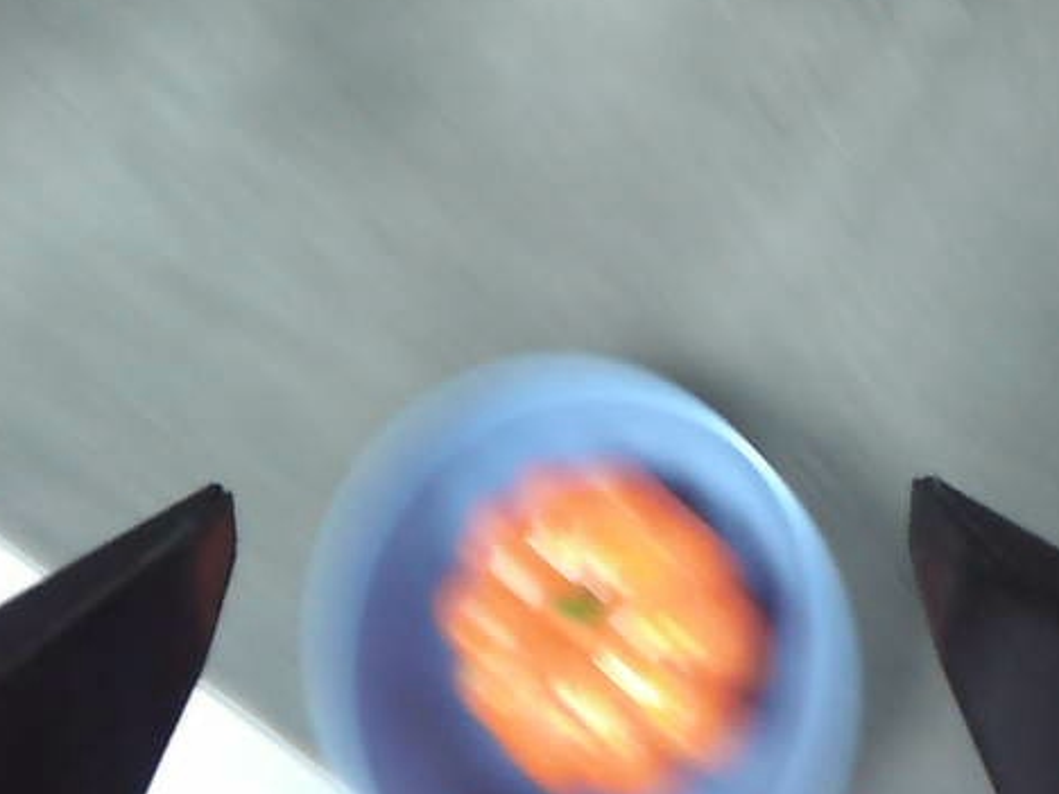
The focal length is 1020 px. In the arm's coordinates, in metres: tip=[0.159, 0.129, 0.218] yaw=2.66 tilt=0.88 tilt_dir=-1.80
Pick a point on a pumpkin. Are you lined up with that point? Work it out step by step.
Pumpkin: pixel (600, 625)
Going straight down, the gripper lands at: (749, 668)
Gap right in the picture ≈ -0.036 m
Gap up in the picture ≈ 0.009 m
Picture right, in the arm's axes = (cos(yaw), sin(yaw)) = (cos(2.66), sin(2.66)) = (-0.886, 0.463)
Picture up, in the arm's axes = (-sin(yaw), cos(yaw)) = (-0.463, -0.886)
Move = gap right * picture right + gap up * picture up = -0.036 * (-0.886, 0.463) + 0.009 * (-0.463, -0.886) = (0.028, -0.025) m
Target = tip + move = (0.159, 0.129) + (0.028, -0.025) = (0.187, 0.104) m
Distance to move = sqrt(0.028^2 + (-0.025)^2) = 0.038 m
Lined up (within 0.02 m)? 0.038 >= 0.02, so no
